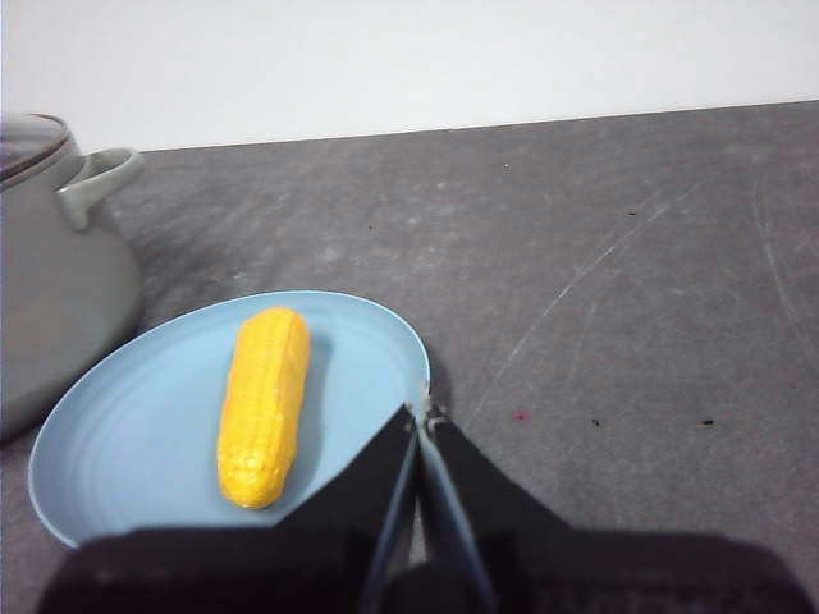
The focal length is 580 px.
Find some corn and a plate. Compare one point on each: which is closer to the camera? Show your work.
Corn: at (265, 403), depth ≈ 27.2 cm
Plate: at (115, 449), depth ≈ 30.0 cm
Depths: 27.2 < 30.0
Closer to the camera: corn
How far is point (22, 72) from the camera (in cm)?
76.3
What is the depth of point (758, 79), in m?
0.671
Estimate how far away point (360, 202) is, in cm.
57.1
